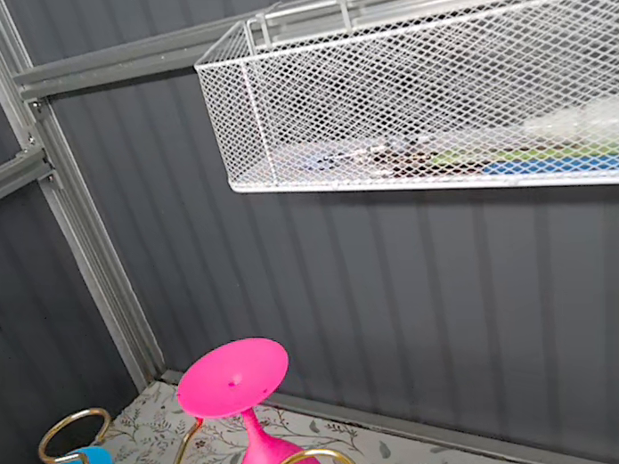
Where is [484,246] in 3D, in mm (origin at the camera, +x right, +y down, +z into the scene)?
(169, 17, 597)

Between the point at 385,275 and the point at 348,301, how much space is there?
7.0 cm

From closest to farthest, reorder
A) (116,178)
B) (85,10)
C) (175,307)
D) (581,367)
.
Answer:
(581,367)
(85,10)
(116,178)
(175,307)

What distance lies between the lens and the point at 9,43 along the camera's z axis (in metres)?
0.82

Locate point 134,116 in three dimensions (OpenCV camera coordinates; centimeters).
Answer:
(-22.4, -13.2, 77.2)

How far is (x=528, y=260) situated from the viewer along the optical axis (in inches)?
22.87

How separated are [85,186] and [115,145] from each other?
0.11m

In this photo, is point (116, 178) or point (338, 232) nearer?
point (338, 232)

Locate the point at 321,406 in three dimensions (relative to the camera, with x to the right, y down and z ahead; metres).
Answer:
(0.014, 0.229, 0.807)

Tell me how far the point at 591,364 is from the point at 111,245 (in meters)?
0.69

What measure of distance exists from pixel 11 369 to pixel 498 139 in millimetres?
726

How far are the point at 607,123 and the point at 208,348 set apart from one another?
2.240ft

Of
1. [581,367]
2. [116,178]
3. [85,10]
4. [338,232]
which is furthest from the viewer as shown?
[116,178]

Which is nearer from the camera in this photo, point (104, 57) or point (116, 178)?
point (104, 57)

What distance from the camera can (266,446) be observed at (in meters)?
0.40

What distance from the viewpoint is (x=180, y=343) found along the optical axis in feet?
3.18

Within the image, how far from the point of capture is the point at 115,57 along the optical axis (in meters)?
0.72

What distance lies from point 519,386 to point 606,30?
1.322ft

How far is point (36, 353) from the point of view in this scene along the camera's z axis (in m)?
0.86

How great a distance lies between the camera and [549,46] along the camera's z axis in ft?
1.24

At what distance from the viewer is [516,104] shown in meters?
0.43

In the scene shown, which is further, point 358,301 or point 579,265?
point 358,301

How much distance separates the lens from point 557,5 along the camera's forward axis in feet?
1.16
